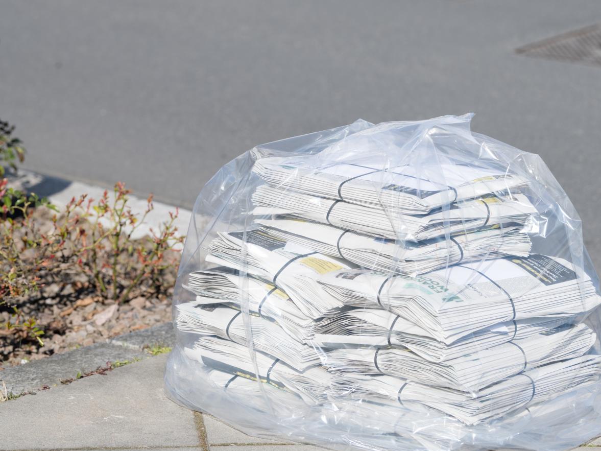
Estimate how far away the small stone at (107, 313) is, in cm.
351.8
